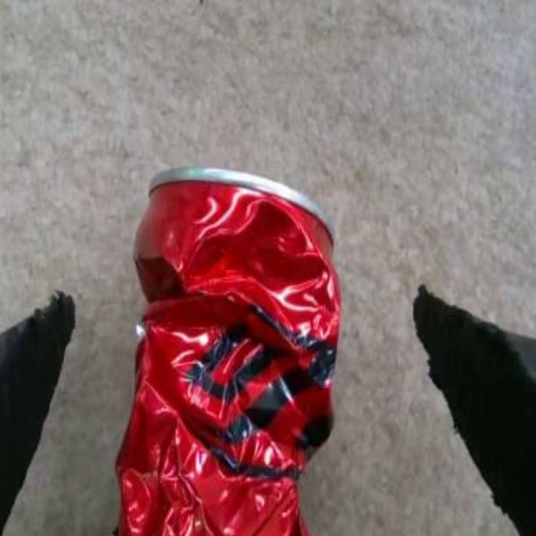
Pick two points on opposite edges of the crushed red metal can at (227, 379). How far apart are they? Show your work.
Actual span ≈ 4.6 cm
Edge pixels: (137, 376), (332, 383)
Span in the image = sqrt((332 - 137)^2 + (383 - 376)^2) = 195 px
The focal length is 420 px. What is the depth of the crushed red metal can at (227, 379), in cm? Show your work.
Distance from the camera = focal length * actual span / span in the image = 420 * 4.6 / 195 = 9.9 cm
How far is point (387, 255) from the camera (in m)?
0.161
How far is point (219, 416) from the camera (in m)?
0.090
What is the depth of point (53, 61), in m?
0.183
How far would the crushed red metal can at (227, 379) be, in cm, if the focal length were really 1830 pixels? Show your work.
Distance from the camera = focal length * actual span / span in the image = 1830 * 4.6 / 195 = 43.2 cm
